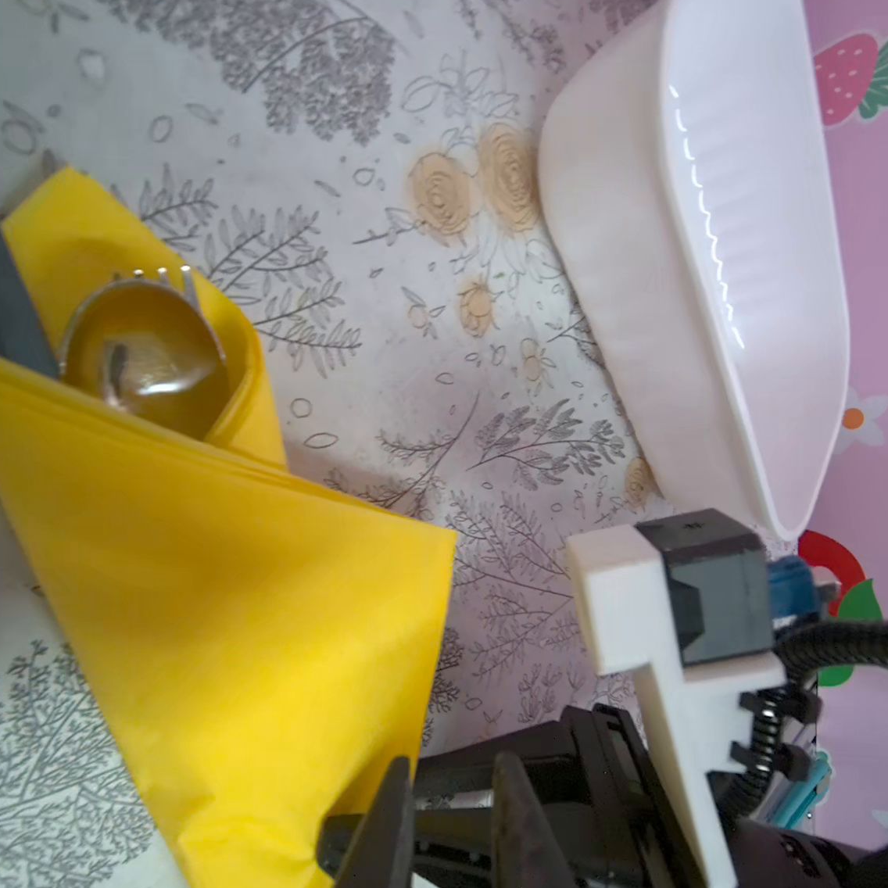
From the hand camera, give the spoon at x=142, y=351's vertical offset from the gripper centerline.
(A) up by 60 mm (B) down by 60 mm
Answer: (A)
does the gripper need to shift right to line up with the spoon at x=142, y=351
(A) Yes (B) No
Answer: (B)
Determine the axial distance between the fingertips and the spoon at x=142, y=351.
(A) 57 mm (B) 40 mm
Answer: (A)
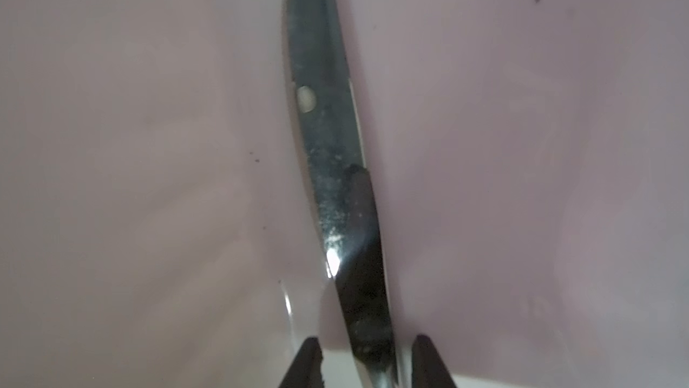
From the hand camera, give the knife at x=326, y=112's vertical offset from the gripper centerline.
(A) up by 58 mm (B) down by 58 mm
Answer: (A)
Determine the axial distance between the fingertips and the knife at x=326, y=112. Answer in mm.
Answer: 16 mm
